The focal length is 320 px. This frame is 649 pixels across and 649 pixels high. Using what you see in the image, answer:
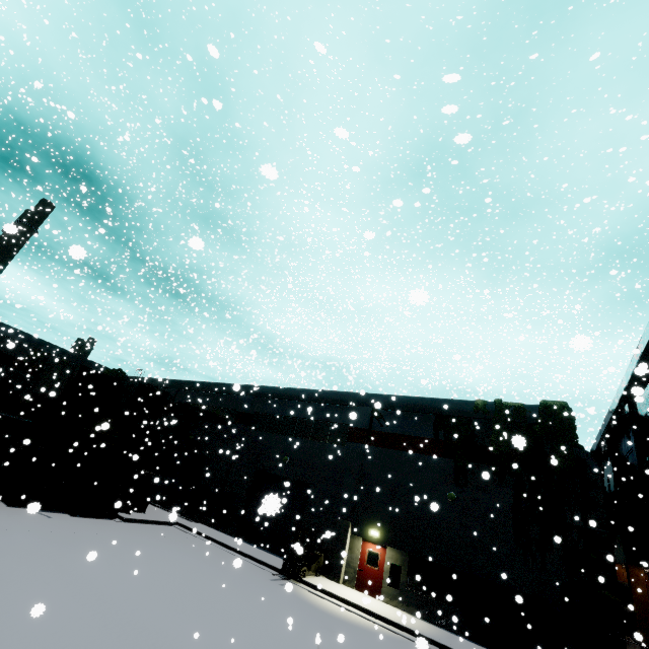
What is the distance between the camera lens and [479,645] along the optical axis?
14.0 m

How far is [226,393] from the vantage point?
30156mm

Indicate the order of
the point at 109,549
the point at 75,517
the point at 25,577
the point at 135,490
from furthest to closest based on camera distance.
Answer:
the point at 135,490 > the point at 75,517 > the point at 109,549 > the point at 25,577

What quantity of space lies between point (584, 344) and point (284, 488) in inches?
933

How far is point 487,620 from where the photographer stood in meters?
7.99

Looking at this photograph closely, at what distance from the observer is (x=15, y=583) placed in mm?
9367

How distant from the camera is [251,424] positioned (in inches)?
1062

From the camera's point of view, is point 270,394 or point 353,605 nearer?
point 353,605

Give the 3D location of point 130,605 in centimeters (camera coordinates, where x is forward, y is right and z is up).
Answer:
(989, -592, -858)

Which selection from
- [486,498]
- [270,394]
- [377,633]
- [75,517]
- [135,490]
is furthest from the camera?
[270,394]

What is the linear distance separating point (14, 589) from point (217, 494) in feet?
54.6

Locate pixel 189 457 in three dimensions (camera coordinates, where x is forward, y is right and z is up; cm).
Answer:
(2884, -1203, -1185)

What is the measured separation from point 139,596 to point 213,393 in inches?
832

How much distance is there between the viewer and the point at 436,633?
14.1 metres

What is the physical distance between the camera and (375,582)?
1722cm

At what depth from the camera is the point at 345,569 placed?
1819cm

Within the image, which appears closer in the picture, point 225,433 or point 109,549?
point 109,549

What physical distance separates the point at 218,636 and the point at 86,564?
6247 mm

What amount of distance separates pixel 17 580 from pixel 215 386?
855 inches

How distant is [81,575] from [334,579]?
12.6 metres

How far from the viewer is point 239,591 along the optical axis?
44.3 ft

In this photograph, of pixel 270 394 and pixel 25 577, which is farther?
pixel 270 394

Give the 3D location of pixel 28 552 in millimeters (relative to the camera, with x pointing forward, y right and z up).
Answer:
(11734, -10689, -8232)
